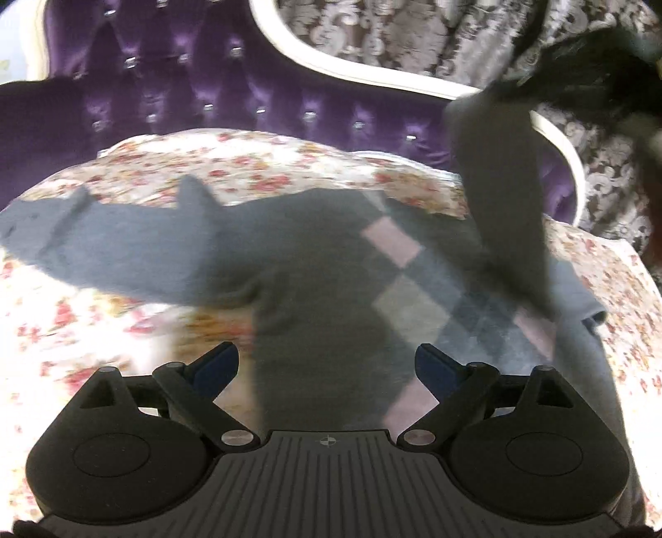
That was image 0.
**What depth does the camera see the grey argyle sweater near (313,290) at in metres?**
0.229 m

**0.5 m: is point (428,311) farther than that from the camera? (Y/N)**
N

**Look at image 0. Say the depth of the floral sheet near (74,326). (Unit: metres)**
0.165 m

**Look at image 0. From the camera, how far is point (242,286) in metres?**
0.216 m

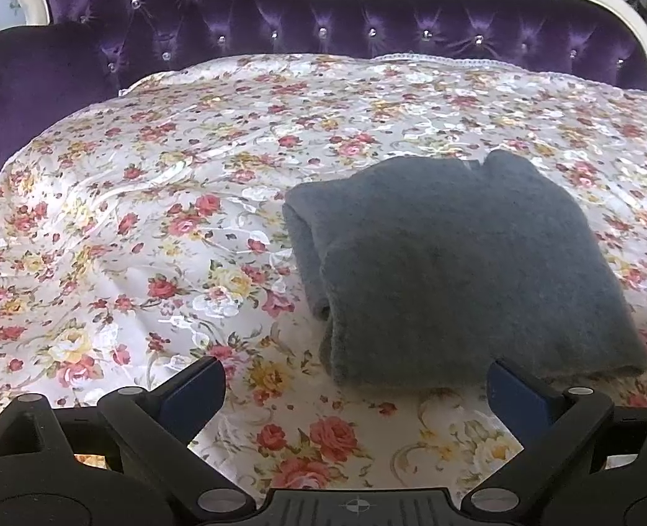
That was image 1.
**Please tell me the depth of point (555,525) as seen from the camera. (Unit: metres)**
0.051 m

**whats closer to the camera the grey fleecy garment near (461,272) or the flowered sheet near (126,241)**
the grey fleecy garment

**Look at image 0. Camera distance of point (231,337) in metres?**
0.190 m

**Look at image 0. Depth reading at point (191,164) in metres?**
0.363 m

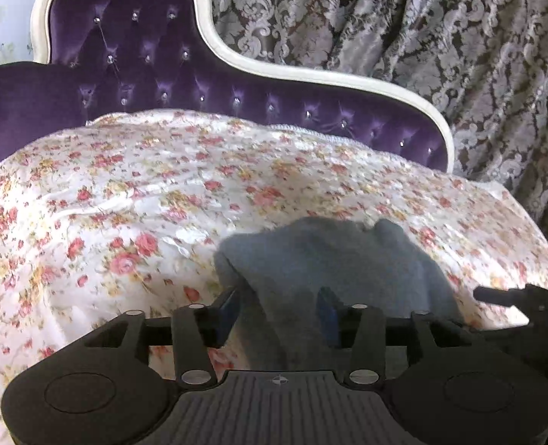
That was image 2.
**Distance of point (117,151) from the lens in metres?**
0.392 m

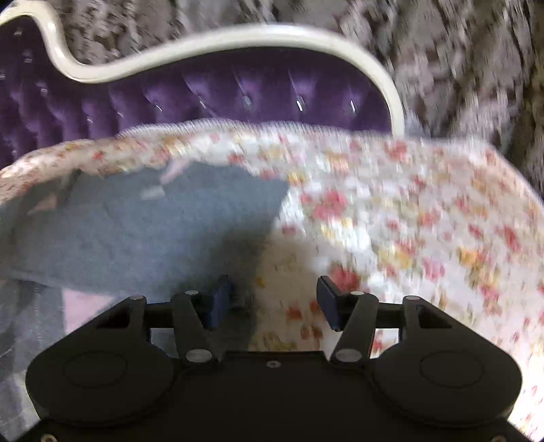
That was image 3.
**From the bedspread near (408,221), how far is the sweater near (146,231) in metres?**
0.240 m

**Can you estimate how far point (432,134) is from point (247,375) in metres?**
0.602 m

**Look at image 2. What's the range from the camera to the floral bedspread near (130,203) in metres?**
0.298 m

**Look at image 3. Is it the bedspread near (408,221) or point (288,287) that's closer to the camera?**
point (288,287)

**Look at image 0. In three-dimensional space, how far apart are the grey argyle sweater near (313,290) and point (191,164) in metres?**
0.269 m

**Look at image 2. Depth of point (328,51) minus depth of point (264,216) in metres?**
0.304 m

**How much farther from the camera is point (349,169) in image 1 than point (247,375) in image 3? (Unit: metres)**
0.382 m

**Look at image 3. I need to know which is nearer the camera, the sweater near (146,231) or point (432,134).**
the sweater near (146,231)

